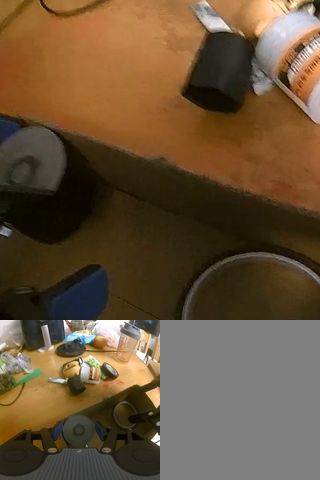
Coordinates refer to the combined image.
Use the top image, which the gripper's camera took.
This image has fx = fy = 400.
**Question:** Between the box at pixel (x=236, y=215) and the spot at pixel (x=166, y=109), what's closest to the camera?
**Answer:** box at pixel (x=236, y=215)

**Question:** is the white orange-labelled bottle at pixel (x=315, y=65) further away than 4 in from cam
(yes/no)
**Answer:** yes

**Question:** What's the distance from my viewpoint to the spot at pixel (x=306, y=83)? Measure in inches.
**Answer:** 8.8

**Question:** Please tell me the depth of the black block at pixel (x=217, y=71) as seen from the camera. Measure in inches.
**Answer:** 10.1

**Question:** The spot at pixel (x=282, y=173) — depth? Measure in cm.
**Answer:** 24.0

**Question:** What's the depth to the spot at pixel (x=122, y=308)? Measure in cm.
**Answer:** 23.4

